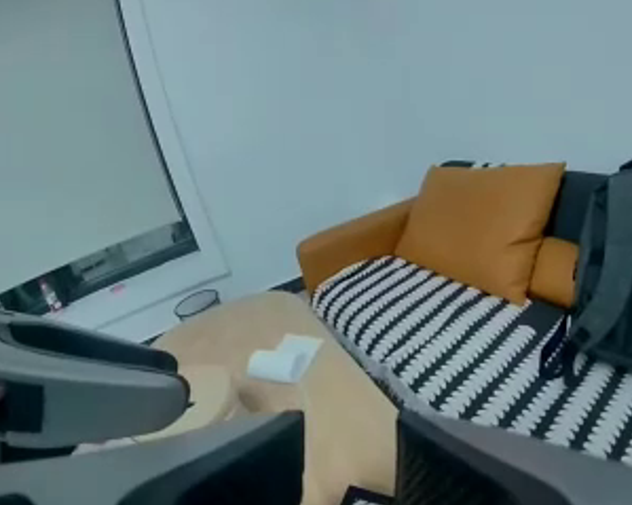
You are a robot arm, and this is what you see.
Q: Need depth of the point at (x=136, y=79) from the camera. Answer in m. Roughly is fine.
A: 1.5 meters.
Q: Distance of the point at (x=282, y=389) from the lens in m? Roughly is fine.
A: 0.6 meters.
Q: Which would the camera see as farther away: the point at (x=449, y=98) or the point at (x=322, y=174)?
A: The point at (x=322, y=174).
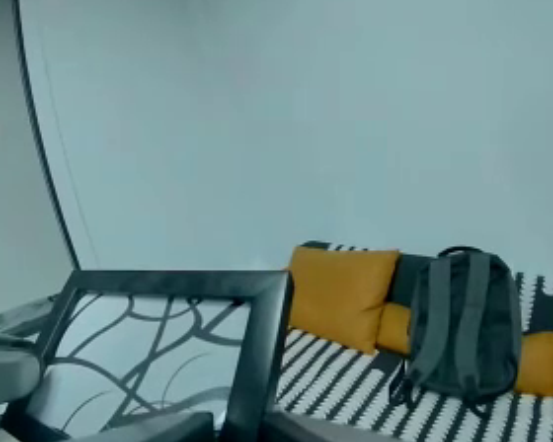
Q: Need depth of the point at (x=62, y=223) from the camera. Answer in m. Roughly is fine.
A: 1.5 meters.
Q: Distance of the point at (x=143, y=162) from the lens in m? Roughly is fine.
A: 1.7 meters.
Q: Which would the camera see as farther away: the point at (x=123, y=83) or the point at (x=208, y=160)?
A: The point at (x=208, y=160).
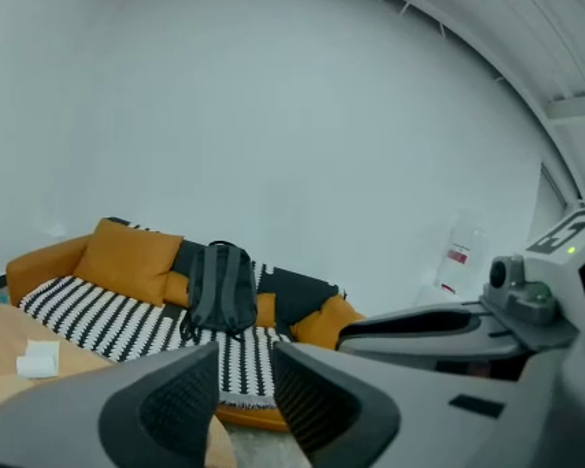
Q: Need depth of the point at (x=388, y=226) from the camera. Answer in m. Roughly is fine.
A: 1.3 meters.
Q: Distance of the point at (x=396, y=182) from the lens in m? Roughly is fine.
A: 1.2 meters.
